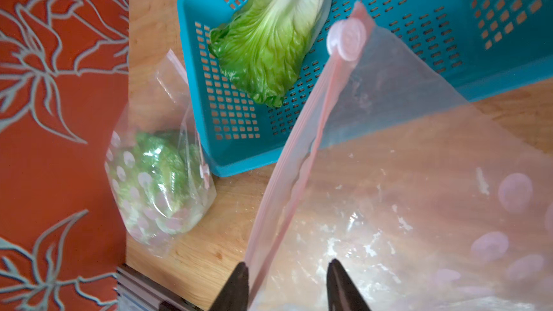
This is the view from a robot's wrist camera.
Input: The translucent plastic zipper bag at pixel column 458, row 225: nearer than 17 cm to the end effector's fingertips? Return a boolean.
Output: False
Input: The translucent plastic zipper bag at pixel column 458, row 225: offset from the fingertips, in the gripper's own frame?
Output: Right 18.4 cm, down 8.5 cm, forward 11.5 cm
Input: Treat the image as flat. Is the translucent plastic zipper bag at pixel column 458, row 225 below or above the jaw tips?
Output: Above
